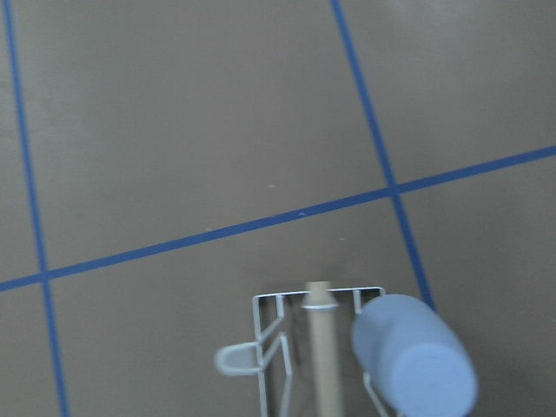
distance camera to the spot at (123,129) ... 47.3 centimetres
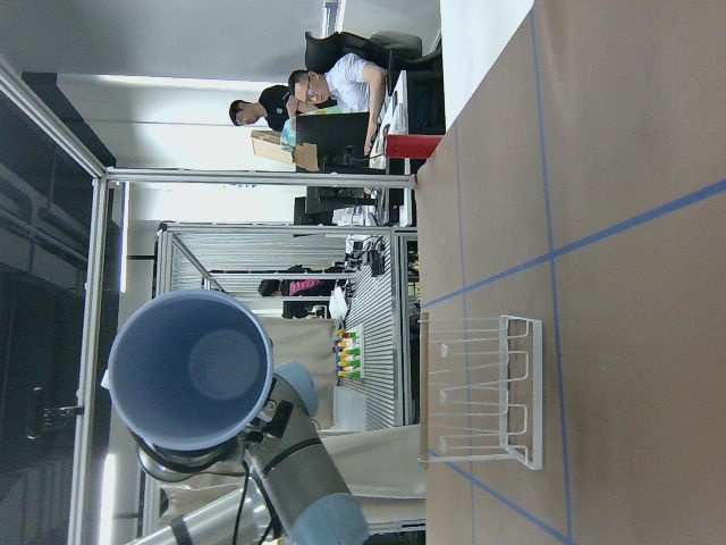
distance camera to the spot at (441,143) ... 134.5 centimetres
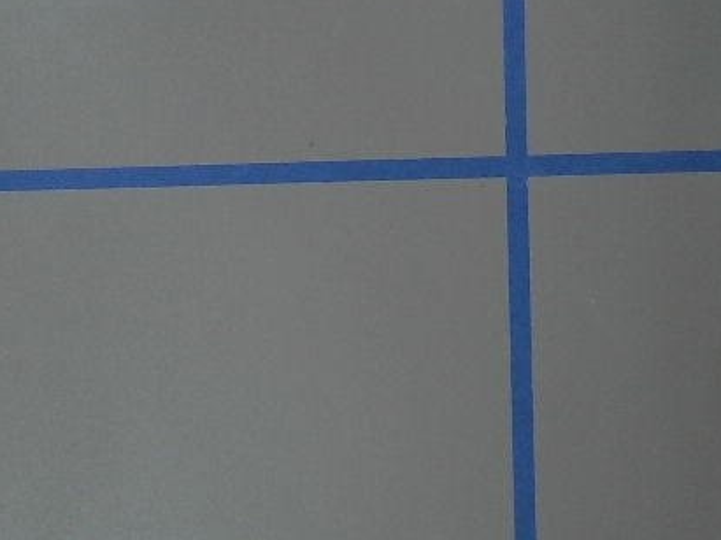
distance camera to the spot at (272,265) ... 39.5 centimetres
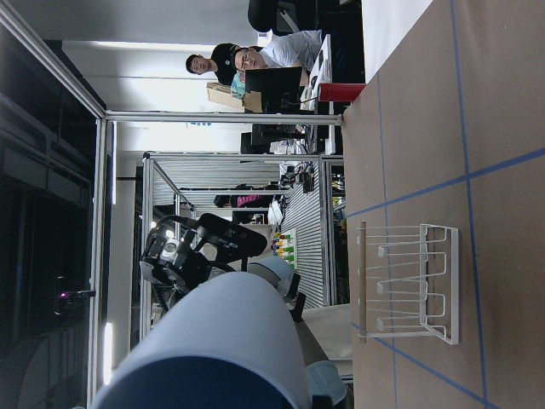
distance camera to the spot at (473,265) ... 71.0 centimetres
